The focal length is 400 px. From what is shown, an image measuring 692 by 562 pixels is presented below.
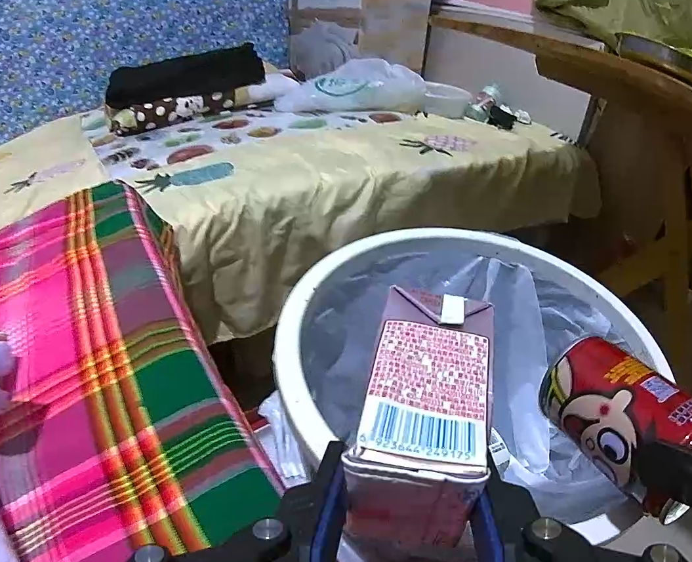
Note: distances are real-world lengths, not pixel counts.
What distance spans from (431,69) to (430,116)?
41.7 centimetres

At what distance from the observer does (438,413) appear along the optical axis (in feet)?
0.307

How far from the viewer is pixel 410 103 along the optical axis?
99.4 centimetres

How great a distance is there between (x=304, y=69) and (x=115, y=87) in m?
0.665

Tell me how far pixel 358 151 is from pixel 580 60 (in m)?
0.438

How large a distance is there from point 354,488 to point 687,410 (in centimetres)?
12.5

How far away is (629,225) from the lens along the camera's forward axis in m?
0.891

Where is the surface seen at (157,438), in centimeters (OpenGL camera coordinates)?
(-8.6, -6.5, -15.5)

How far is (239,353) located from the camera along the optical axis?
0.678 metres

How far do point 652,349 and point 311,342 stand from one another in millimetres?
220

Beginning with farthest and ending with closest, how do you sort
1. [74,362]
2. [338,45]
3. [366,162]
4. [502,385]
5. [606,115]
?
[338,45] → [606,115] → [366,162] → [502,385] → [74,362]

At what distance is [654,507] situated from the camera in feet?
0.319

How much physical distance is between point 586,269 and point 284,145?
853mm

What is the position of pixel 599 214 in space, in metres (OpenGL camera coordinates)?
(0.692, 0.213, -0.962)

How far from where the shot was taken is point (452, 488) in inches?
3.17

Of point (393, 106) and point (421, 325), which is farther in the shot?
point (393, 106)

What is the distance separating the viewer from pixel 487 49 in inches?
42.21

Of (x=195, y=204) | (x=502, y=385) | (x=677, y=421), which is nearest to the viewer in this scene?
(x=677, y=421)

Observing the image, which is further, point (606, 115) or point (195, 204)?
point (606, 115)

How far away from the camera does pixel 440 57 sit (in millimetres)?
1218

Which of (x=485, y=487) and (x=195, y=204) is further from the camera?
(x=195, y=204)

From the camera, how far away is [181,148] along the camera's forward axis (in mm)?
713

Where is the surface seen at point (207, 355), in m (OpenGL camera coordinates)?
(-0.077, -0.038, -0.211)
